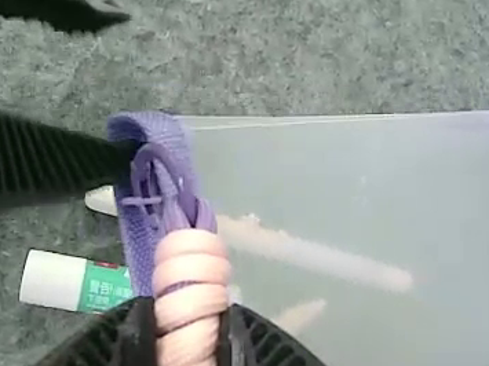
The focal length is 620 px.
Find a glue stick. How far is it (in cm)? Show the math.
Location: (57, 281)
Edge pixels: (73, 310), (81, 258)
Apparent span = √((81 − 73)² + (310 − 258)²) = 53 px
Physical span ≈ 1.9 cm
Distance = focal length × physical span ÷ apparent span = 620 × 1.9 ÷ 53 = 22.2 cm
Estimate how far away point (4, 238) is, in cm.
23.6
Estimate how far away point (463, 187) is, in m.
0.291
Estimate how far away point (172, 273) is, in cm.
13.7
